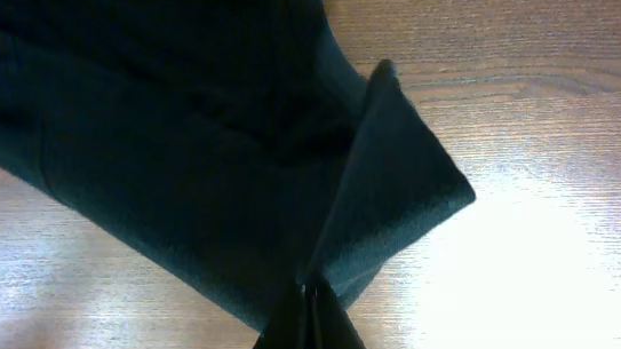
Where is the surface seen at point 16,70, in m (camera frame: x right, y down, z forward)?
(-0.217, -0.077, 0.268)

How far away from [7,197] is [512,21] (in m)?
0.403

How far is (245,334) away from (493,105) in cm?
27.1

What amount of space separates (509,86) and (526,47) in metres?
0.027

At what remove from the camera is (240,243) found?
0.275 metres

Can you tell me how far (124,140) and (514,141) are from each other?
0.285 meters

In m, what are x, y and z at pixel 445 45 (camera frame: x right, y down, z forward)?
(0.091, -0.087, 0.248)

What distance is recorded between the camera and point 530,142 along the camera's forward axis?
0.264 m

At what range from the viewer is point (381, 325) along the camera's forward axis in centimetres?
31.3

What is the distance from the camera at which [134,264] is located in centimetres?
31.0

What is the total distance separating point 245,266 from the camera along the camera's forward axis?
275 millimetres

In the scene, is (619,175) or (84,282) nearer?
(619,175)

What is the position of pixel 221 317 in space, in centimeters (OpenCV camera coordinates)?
(-7.7, 12.3, 32.1)

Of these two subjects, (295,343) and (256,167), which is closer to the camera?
(295,343)

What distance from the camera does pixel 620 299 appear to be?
0.294 metres

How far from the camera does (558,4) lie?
237 mm

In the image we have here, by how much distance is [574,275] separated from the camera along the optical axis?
0.291 metres

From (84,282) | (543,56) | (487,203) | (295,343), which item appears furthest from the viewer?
(84,282)

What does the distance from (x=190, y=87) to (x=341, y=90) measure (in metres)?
0.109

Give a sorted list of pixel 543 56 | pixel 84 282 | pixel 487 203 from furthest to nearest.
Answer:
pixel 84 282, pixel 487 203, pixel 543 56

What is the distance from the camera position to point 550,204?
0.276m

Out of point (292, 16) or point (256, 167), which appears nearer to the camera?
point (292, 16)

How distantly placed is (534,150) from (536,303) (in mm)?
128
